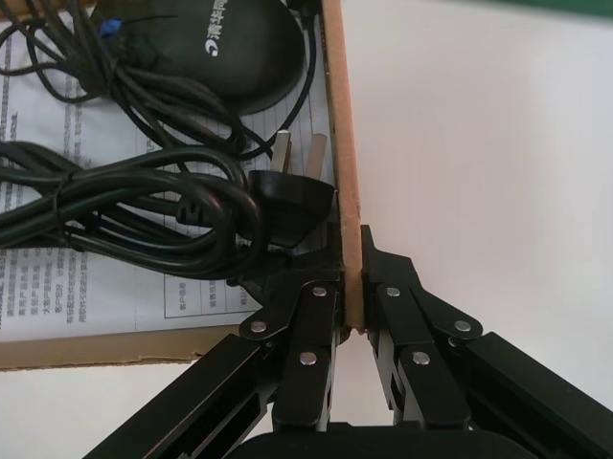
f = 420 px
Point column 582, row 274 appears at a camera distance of 25.8 centimetres.
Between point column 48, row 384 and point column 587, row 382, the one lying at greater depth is point column 48, row 384.
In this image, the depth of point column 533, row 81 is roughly 28.0 centimetres.
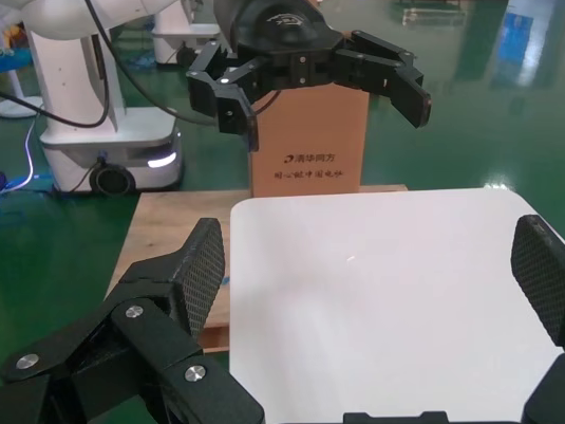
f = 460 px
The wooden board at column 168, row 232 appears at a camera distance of 177.8 centimetres.
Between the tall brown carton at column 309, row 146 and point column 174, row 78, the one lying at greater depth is point column 174, row 78.
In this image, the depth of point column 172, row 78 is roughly 370.9 centimetres.
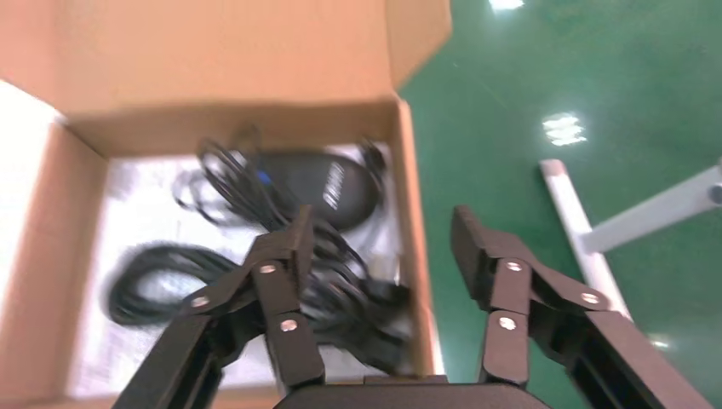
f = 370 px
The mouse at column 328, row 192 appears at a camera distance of 24.8 centimetres.
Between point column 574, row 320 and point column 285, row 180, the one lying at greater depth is point column 285, row 180.
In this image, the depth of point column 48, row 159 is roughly 23.1 centimetres.
